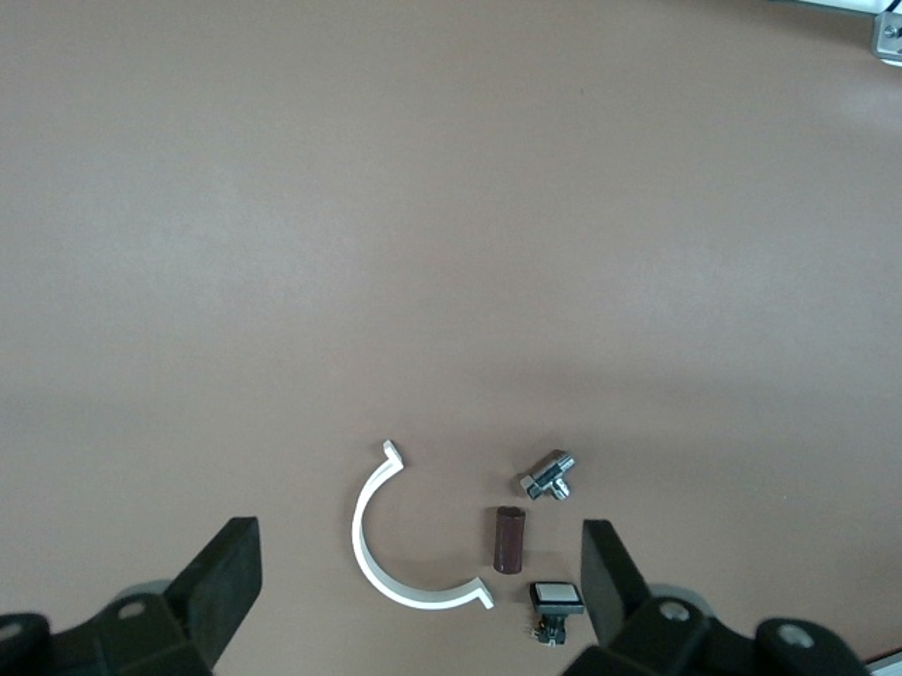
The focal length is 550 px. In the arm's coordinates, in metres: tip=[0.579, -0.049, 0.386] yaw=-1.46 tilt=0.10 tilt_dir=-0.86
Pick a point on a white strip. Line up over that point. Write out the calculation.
White strip: at (420, 599)
Spot straight below the gripper: (415, 392)
Gap right in the picture ≈ 0.001 m
Gap up in the picture ≈ -0.210 m
Picture right, in the arm's axes = (cos(yaw), sin(yaw)) = (cos(-1.46), sin(-1.46)) = (0.111, -0.994)
Picture up, in the arm's axes = (-sin(yaw), cos(yaw)) = (0.994, 0.111)
Move = gap right × picture right + gap up × picture up = 0.001 × (0.111, -0.994) + (-0.210) × (0.994, 0.111) = (-0.209, -0.024) m
New position = tip + move = (0.579, -0.049) + (-0.209, -0.024) = (0.370, -0.073) m
Distance to move = √((-0.209)² + (-0.024)²) = 0.210 m
Lined up before the move (within 0.02 m)? 0.210 ≥ 0.02, so no
